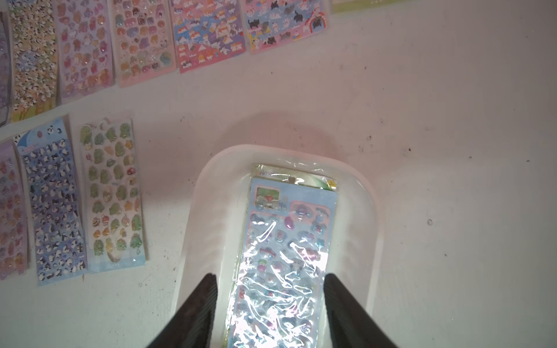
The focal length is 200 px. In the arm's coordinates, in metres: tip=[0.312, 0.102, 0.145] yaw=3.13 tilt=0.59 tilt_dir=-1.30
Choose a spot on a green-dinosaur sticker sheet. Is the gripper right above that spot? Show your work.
Green-dinosaur sticker sheet: at (113, 202)
Spot straight below the gripper: (292, 232)
Error right in the picture ≈ -0.251 m
Error up in the picture ≈ 0.030 m
Picture right, in the arm's axes = (cos(yaw), sin(yaw)) = (cos(3.13), sin(3.13)) = (-1.000, 0.012)
Picture up, in the arm's axes = (-sin(yaw), cos(yaw)) = (-0.012, -1.000)
Move = error right × picture right + error up × picture up = -0.251 × (-1.000, 0.012) + 0.030 × (-0.012, -1.000) = (0.251, -0.033) m
Goal = tip + move = (0.312, 0.102) + (0.251, -0.033) = (0.563, 0.069) m
Distance to move = √(0.251² + (-0.033)²) = 0.253 m
Lined up (within 0.02 m)? 0.253 ≥ 0.02, so no
